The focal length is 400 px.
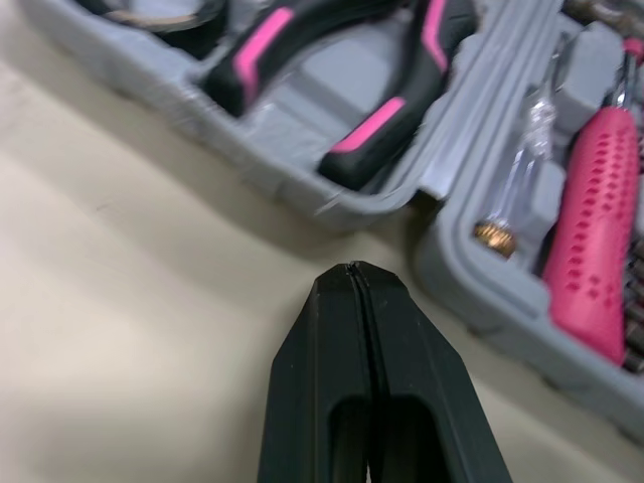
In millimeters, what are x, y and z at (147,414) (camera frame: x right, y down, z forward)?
(-35, 35, 79)

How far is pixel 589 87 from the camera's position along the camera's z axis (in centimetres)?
12.6

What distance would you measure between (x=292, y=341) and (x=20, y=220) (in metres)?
0.066

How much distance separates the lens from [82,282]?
85 millimetres

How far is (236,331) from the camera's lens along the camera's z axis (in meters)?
0.089

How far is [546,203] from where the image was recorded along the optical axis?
106 mm

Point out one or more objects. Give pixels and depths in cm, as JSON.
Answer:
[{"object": "case wall", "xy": [303, 182], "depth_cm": 9.0}]

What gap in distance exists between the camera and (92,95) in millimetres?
100

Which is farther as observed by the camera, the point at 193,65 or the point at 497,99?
the point at 497,99

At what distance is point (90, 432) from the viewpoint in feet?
0.246

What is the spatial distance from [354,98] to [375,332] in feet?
0.222

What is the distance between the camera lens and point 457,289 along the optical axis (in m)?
0.093

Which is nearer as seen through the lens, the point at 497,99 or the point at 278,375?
the point at 278,375

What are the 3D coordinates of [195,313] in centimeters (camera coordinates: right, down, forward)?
(-2.8, 1.6, 8.8)

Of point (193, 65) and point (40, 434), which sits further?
point (193, 65)

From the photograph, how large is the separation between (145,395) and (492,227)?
0.086 metres

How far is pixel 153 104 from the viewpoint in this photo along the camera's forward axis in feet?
0.330

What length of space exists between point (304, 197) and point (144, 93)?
0.161 ft
